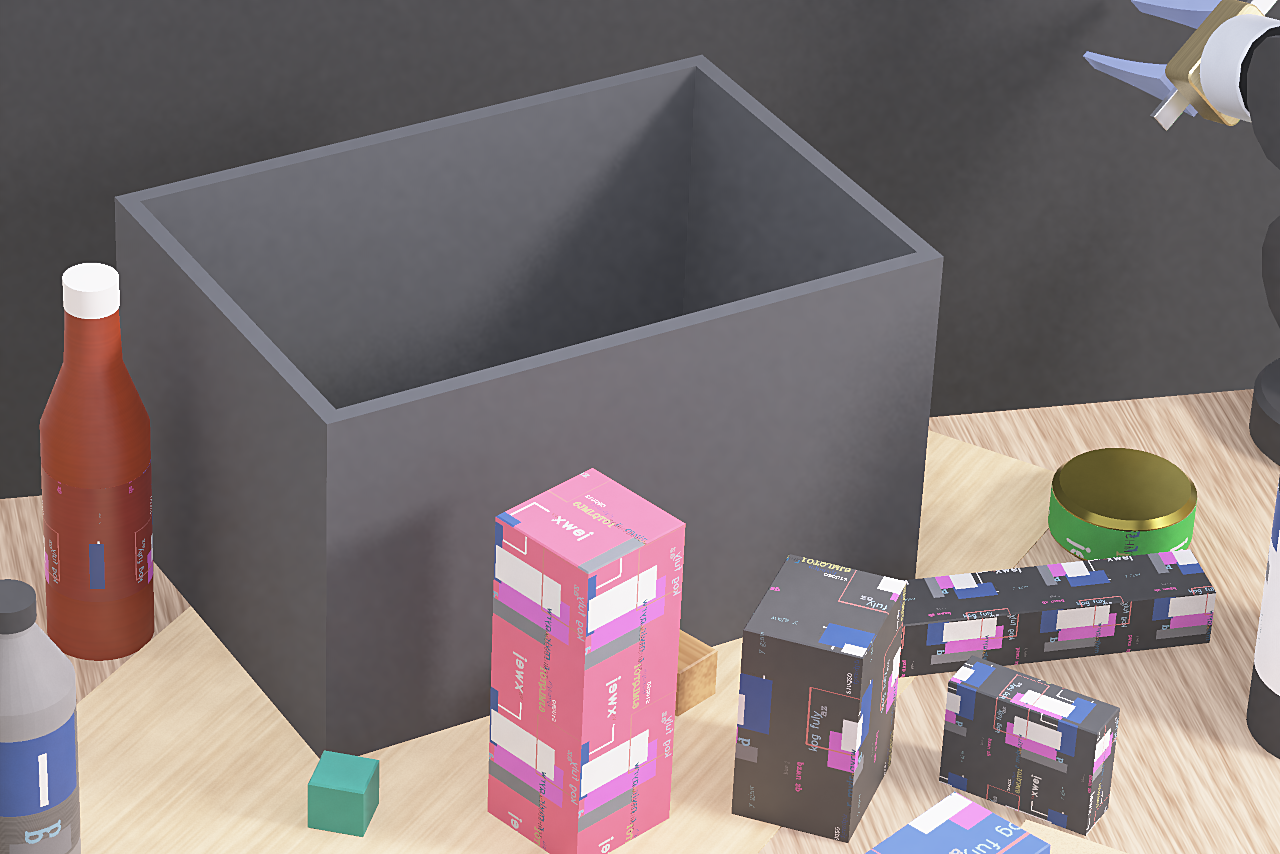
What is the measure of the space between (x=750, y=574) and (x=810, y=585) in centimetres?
14.9

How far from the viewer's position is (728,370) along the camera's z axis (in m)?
2.489

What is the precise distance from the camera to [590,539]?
7.656 feet

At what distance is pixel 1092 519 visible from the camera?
2654 mm

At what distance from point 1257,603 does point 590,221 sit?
452 mm

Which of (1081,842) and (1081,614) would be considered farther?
(1081,614)

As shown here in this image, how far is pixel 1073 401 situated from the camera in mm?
3160

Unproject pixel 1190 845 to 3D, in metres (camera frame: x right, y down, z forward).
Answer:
(0.294, 0.224, 2.455)

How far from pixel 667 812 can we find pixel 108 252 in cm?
67.4

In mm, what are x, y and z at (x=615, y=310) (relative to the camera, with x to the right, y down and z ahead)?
(-15, -70, 2766)

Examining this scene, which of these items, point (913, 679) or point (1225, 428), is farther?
point (1225, 428)

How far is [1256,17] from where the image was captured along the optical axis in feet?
9.199

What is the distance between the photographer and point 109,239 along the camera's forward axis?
115.11 inches

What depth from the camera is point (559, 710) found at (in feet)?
7.775

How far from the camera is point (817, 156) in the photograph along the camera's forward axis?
8.589 feet

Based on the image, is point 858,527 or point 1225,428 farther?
point 1225,428

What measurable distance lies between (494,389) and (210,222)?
0.254 m
